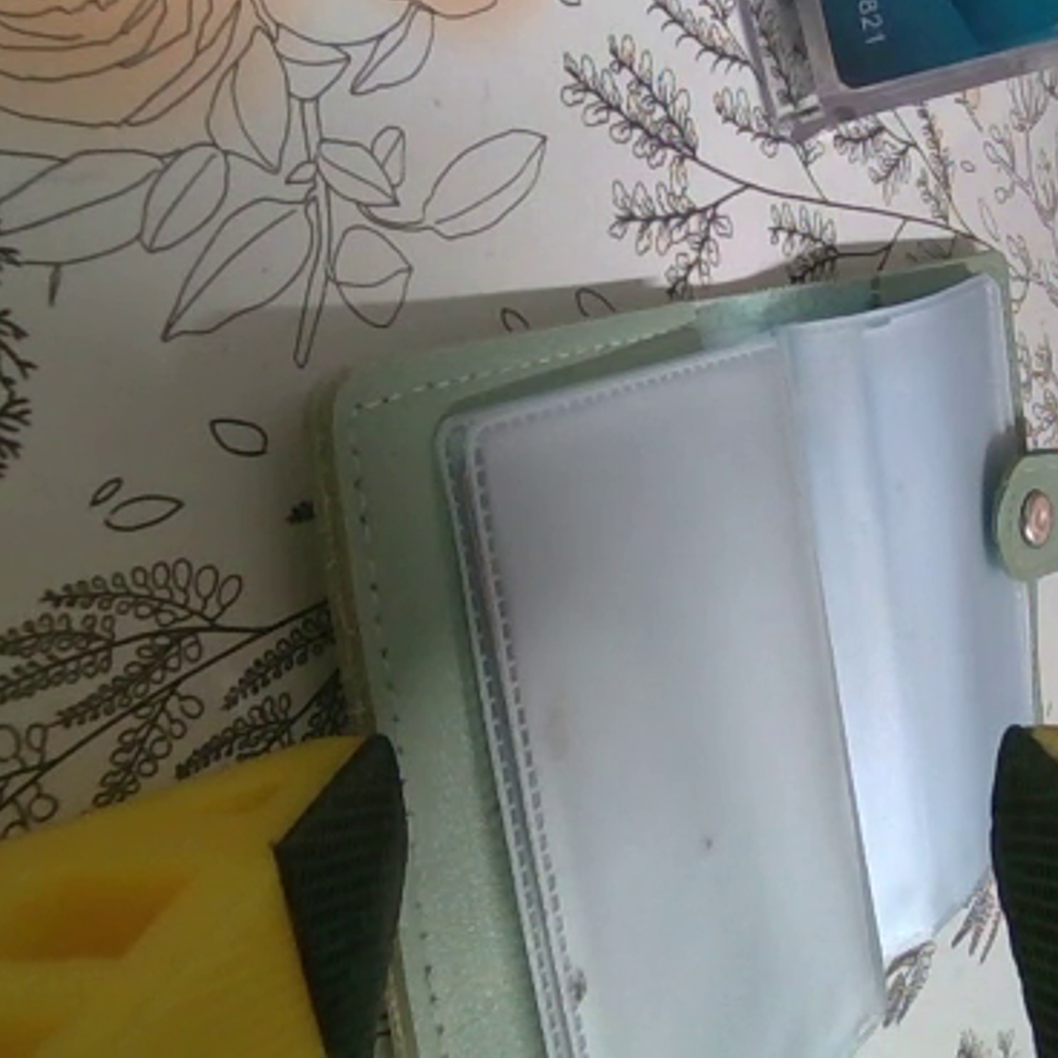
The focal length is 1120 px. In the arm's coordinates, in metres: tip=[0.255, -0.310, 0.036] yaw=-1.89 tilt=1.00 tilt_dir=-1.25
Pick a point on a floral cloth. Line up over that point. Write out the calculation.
Floral cloth: pixel (240, 38)
Going straight down, the gripper lands at: (530, 744)
Error right in the picture ≈ -0.025 m
Error up in the picture ≈ 0.063 m
Picture right, in the arm's axes = (cos(yaw), sin(yaw)) = (cos(-1.89), sin(-1.89)) = (-0.314, -0.949)
Picture up, in the arm's axes = (-sin(yaw), cos(yaw)) = (0.949, -0.314)
Move = error right * picture right + error up * picture up = -0.025 * (-0.314, -0.949) + 0.063 * (0.949, -0.314) = (0.068, 0.004) m
Goal = tip + move = (0.255, -0.310) + (0.068, 0.004) = (0.323, -0.306) m
Length of the move = sqrt(0.068^2 + 0.004^2) = 0.068 m
Lined up before the move (within 0.02 m)? 0.068 >= 0.02, so no
